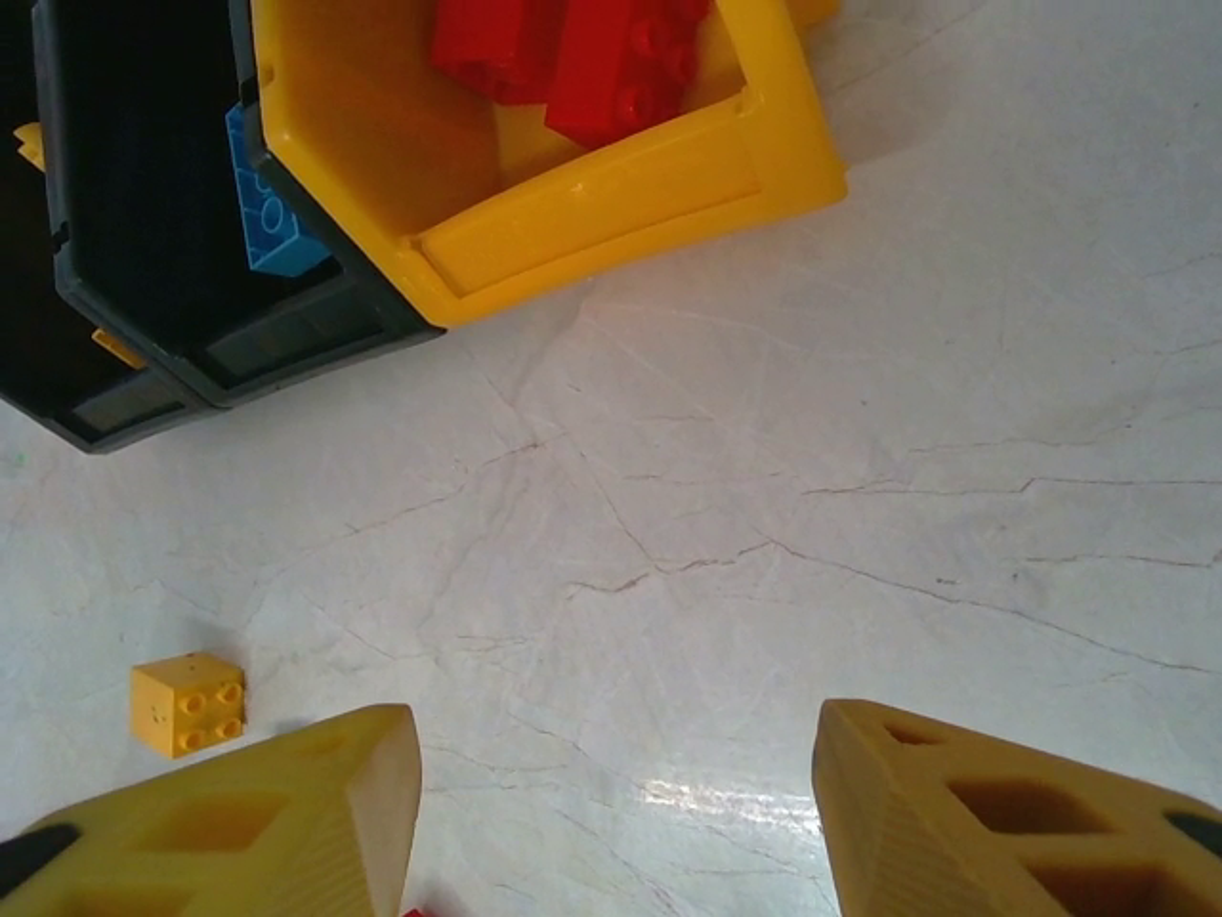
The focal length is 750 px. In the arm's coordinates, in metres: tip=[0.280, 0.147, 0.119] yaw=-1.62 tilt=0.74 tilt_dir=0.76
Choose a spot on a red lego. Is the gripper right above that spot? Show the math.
Red lego: at (625, 67)
Where the gripper would land: (857, 610)
Offset right in the image ≈ -0.041 m
Offset up in the image ≈ 0.131 m
Image right, in the arm's axes = (cos(yaw), sin(yaw)) = (cos(-1.62), sin(-1.62)) = (-0.049, -0.999)
Image up, in the arm's axes = (-sin(yaw), cos(yaw)) = (0.999, -0.049)
Move = offset right × image right + offset up × image up = -0.041 × (-0.049, -0.999) + 0.131 × (0.999, -0.049) = (0.133, 0.035) m
Target = tip + move = (0.280, 0.147) + (0.133, 0.035) = (0.413, 0.182) m
Length of the move = √(0.133² + 0.035²) = 0.138 m
Lined up (within 0.02 m)? 0.138 ≥ 0.02, so no
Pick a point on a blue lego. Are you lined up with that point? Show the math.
Blue lego: at (281, 249)
Where the gripper would land: (857, 610)
Offset right in the image ≈ -0.190 m
Offset up in the image ≈ 0.116 m
Image right, in the arm's axes = (cos(yaw), sin(yaw)) = (cos(-1.62), sin(-1.62)) = (-0.049, -0.999)
Image up, in the arm's axes = (-sin(yaw), cos(yaw)) = (0.999, -0.049)
Move = offset right × image right + offset up × image up = -0.190 × (-0.049, -0.999) + 0.116 × (0.999, -0.049) = (0.125, 0.184) m
Target = tip + move = (0.280, 0.147) + (0.125, 0.184) = (0.405, 0.331) m
Length of the move = √(0.125² + 0.184²) = 0.222 m
Lined up (within 0.02 m)? 0.222 ≥ 0.02, so no
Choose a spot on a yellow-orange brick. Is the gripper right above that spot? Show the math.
Yellow-orange brick: at (188, 698)
Where the gripper would land: (857, 610)
Offset right in the image ≈ -0.273 m
Offset up in the image ≈ -0.059 m
Image right, in the arm's axes = (cos(yaw), sin(yaw)) = (cos(-1.62), sin(-1.62)) = (-0.049, -0.999)
Image up, in the arm's axes = (-sin(yaw), cos(yaw)) = (0.999, -0.049)
Move = offset right × image right + offset up × image up = -0.273 × (-0.049, -0.999) + (-0.059) × (0.999, -0.049) = (-0.046, 0.276) m
Target = tip + move = (0.280, 0.147) + (-0.046, 0.276) = (0.234, 0.423) m
Length of the move = √((-0.046)² + 0.276²) = 0.280 m
Lined up (within 0.02 m)? 0.280 ≥ 0.02, so no
